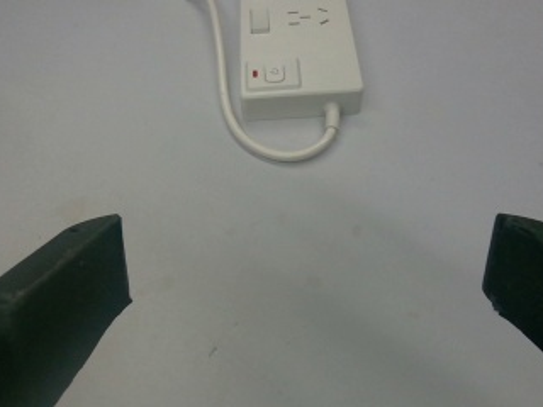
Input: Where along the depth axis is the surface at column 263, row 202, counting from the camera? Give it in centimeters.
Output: 24.3 cm
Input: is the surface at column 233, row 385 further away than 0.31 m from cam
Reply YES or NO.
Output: NO
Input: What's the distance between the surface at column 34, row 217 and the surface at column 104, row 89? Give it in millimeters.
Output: 116 mm
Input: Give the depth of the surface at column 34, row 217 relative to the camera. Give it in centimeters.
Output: 24.7 cm
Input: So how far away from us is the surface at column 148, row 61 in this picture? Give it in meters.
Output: 0.307 m
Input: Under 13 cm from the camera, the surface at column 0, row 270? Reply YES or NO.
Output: NO
